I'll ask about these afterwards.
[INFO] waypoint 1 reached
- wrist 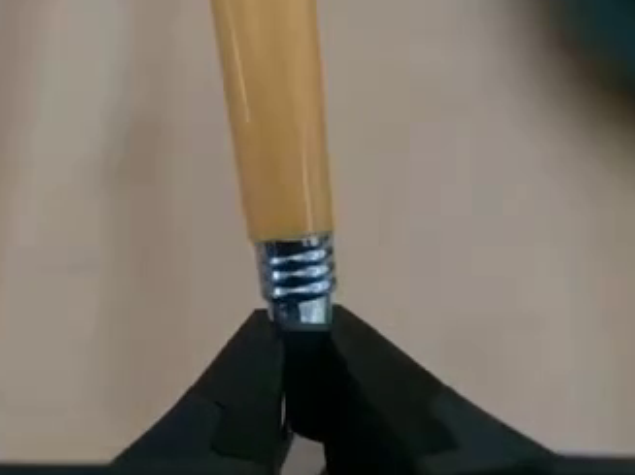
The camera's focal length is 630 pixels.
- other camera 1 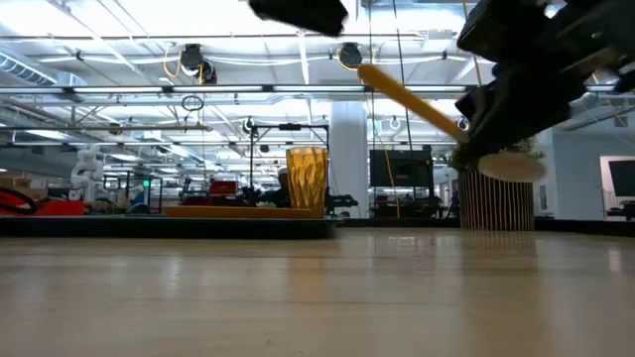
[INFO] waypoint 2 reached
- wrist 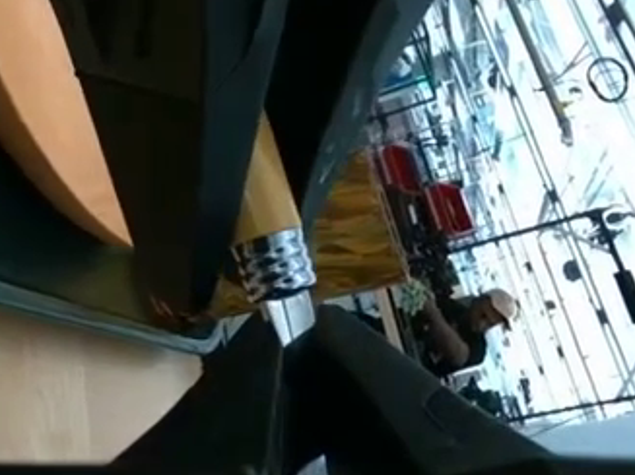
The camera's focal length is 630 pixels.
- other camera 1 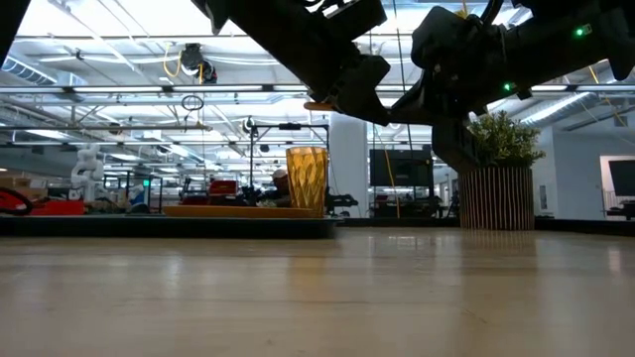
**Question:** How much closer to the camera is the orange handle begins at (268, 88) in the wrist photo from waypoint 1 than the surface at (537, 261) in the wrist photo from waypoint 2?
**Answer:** 3689 millimeters

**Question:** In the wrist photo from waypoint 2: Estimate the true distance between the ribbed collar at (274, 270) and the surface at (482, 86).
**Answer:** About 4245 millimeters

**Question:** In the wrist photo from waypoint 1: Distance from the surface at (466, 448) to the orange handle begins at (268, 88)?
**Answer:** About 53 millimeters

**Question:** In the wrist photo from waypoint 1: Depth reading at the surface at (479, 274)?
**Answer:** About 193 millimeters

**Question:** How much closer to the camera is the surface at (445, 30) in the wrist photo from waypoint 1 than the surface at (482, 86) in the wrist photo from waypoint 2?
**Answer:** 3867 millimeters

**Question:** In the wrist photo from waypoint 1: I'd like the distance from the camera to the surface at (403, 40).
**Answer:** About 233 millimeters

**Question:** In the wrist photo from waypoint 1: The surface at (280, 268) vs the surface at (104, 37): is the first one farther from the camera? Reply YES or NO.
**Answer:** NO

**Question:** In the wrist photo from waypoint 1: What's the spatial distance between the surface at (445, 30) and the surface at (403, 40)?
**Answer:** About 17 millimeters

